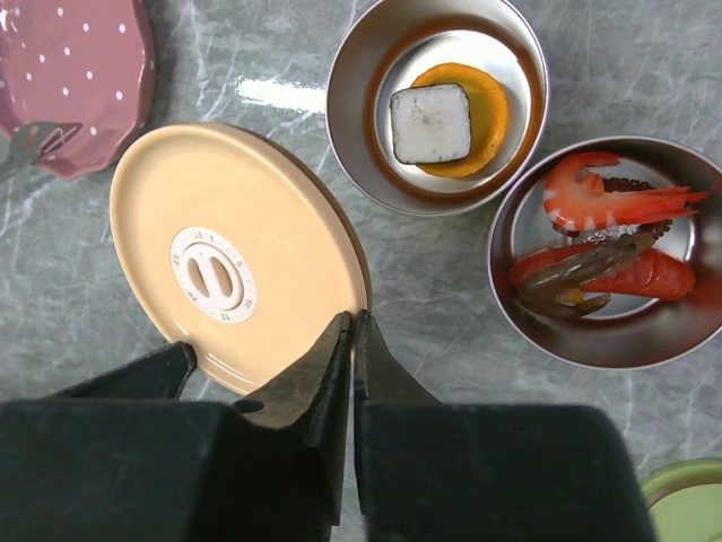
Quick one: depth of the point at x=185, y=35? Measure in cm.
33.8 cm
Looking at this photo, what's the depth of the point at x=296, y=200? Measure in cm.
13.6 cm
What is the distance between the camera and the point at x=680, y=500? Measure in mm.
269 mm
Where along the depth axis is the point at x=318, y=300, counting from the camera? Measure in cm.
15.5 cm
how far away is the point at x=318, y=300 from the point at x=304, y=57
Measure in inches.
8.7 in
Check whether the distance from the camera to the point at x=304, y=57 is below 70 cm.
yes
